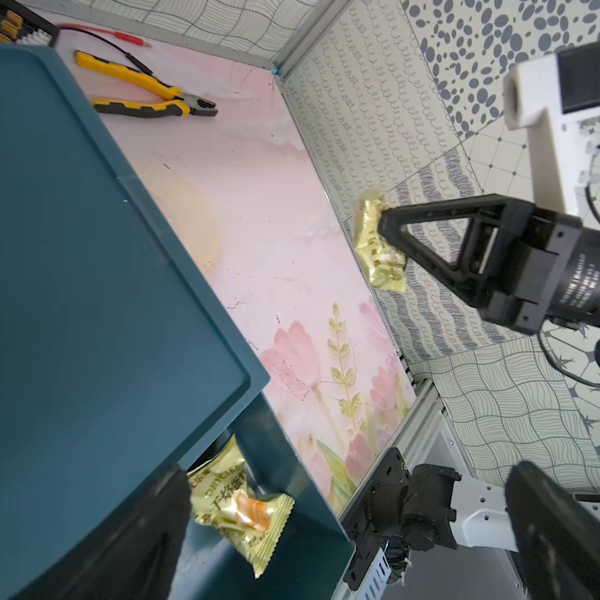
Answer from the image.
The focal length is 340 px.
How should I move, left or right, to get my gripper in line with the gold packet at 380,259?
[1] right [2] left
[1] right
How much further along its pointing direction must the tool tip go to reach the level of the gold packet at 380,259?
[1] 154 mm [2] 302 mm [3] 216 mm
[1] 154 mm
